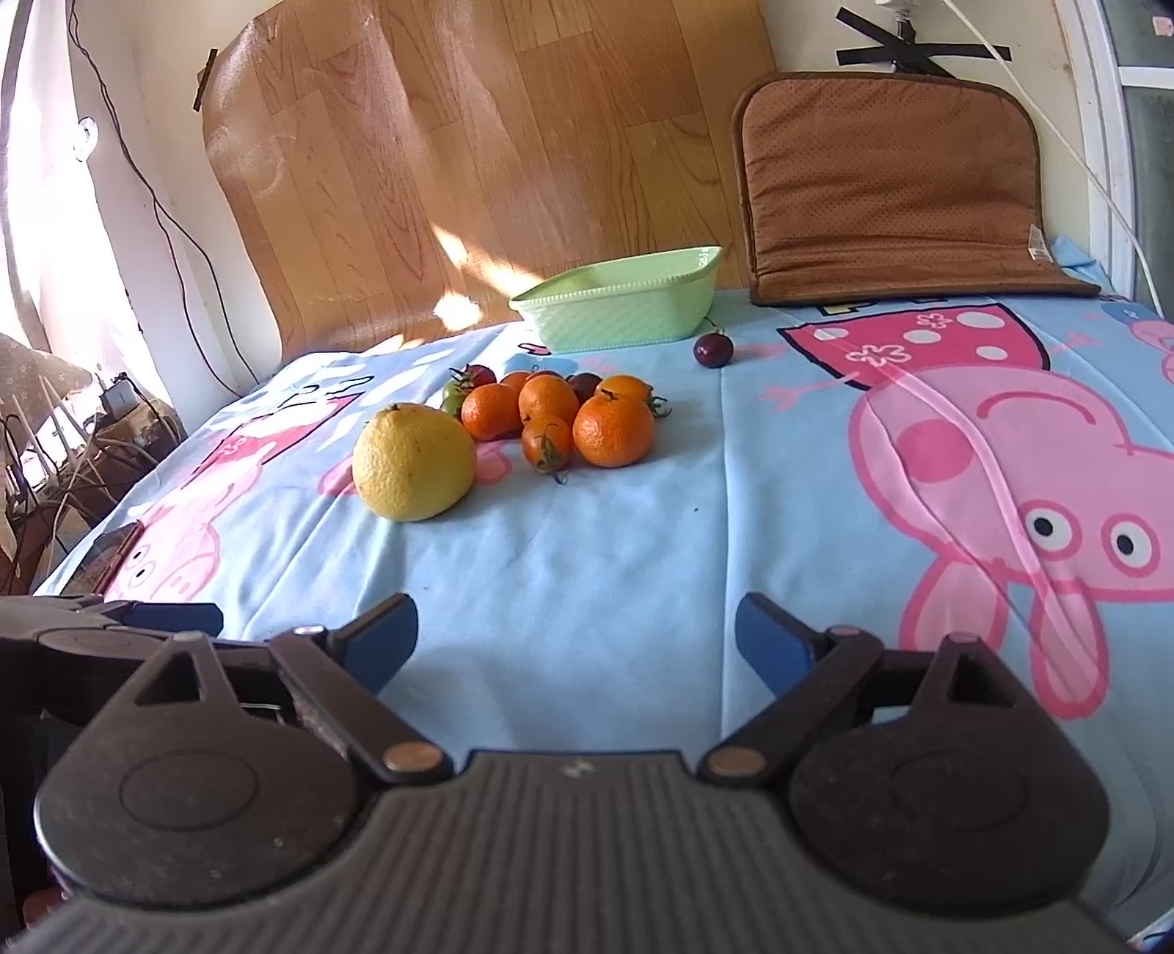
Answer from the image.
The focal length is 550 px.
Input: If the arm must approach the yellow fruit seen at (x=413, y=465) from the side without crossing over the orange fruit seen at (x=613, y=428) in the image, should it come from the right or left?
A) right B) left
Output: B
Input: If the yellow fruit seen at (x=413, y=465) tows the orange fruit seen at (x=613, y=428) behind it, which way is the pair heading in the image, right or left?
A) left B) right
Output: A
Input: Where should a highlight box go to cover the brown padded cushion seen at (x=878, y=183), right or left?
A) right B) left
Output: A
